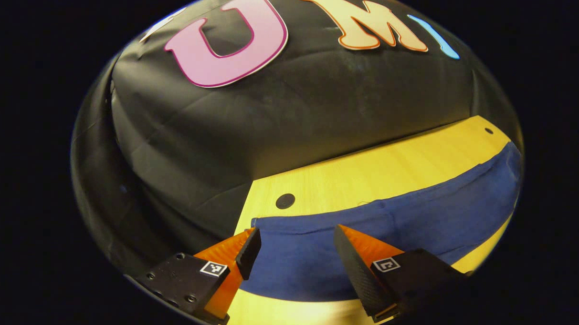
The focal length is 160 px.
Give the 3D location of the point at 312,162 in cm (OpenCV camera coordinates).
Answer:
(6.9, -0.1, 44.7)

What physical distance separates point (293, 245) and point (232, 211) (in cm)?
40.1

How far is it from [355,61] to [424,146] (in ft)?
1.091

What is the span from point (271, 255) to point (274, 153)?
295 mm

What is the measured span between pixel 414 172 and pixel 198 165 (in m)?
0.619

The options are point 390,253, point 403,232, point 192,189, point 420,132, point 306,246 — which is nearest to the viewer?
point 390,253

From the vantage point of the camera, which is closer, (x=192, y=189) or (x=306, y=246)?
(x=306, y=246)

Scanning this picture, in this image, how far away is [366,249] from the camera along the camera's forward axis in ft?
0.273

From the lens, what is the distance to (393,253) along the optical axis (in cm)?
6.9

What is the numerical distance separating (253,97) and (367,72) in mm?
275

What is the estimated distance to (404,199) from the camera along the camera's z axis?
228mm

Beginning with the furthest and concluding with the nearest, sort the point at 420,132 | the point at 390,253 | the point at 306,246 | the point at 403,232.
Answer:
the point at 420,132 → the point at 306,246 → the point at 403,232 → the point at 390,253

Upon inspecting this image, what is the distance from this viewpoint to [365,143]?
1.302 feet

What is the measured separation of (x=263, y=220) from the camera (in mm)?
335

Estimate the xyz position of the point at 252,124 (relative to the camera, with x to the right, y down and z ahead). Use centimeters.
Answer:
(-9.4, -10.9, 36.6)

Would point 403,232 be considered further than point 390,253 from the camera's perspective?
Yes

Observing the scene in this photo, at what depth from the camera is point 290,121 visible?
359mm

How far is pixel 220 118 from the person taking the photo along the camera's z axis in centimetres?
35.3

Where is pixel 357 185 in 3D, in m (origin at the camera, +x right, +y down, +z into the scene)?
(0.160, 0.061, 0.329)

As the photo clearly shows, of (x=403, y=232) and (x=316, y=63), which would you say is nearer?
(x=403, y=232)

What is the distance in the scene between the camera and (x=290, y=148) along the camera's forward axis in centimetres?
41.5

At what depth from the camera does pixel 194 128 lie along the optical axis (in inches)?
14.33

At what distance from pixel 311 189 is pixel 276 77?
12.54 inches
